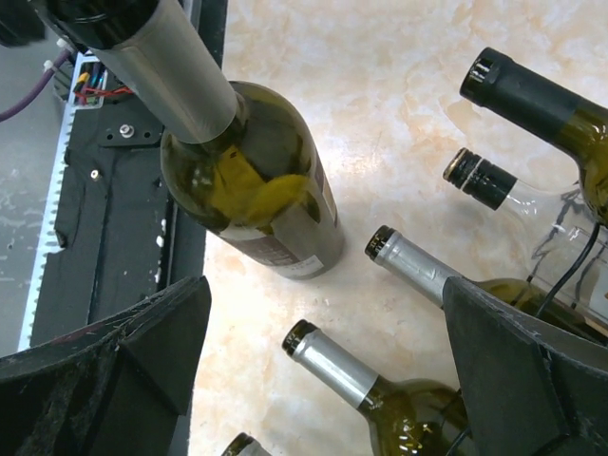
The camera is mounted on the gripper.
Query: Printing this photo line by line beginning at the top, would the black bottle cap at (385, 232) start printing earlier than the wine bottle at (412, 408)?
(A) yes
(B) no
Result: (A)
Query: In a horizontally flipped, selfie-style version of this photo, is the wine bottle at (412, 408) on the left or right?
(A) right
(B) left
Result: (B)
